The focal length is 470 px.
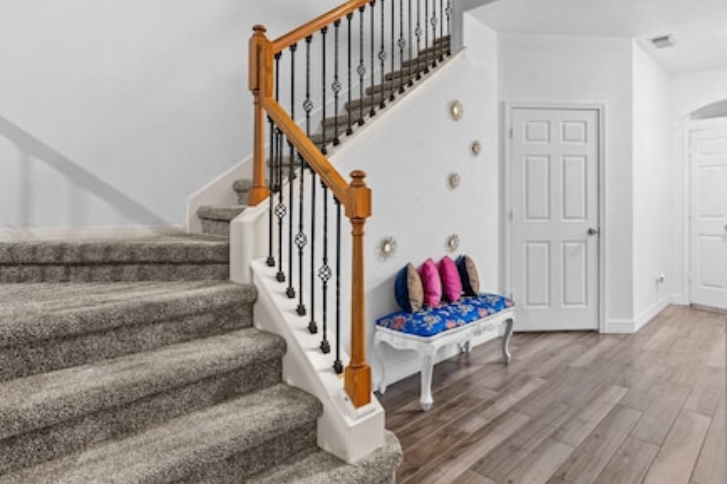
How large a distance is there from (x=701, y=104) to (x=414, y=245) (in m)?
3.98

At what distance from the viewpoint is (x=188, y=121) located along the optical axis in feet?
11.3

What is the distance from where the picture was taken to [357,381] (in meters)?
2.01

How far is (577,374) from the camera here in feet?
10.6

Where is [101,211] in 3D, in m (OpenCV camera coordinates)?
(-1.63, -0.21, 3.25)

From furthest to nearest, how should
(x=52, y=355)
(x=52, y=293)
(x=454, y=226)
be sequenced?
(x=454, y=226) > (x=52, y=293) > (x=52, y=355)

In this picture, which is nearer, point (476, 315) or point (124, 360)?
point (124, 360)

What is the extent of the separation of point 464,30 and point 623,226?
2297 mm

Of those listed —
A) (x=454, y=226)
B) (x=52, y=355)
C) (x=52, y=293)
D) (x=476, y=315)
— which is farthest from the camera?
(x=454, y=226)

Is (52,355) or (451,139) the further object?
(451,139)

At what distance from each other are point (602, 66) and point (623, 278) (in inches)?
78.5

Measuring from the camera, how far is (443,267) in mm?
3430

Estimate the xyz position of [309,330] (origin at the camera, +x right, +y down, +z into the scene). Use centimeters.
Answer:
(-23, 39, 225)

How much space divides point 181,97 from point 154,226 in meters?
0.90

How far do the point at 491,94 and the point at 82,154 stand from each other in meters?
3.10

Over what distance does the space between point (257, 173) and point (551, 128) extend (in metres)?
2.87

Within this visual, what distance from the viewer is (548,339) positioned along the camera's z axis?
406cm

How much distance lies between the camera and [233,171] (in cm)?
366

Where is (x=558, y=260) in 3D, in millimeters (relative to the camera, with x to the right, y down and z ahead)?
(1823, 170, 4236)

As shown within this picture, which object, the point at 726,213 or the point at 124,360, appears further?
the point at 726,213

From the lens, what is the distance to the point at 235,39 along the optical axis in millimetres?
3558

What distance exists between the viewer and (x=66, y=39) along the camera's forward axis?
9.88 feet

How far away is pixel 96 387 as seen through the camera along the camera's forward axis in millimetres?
1771
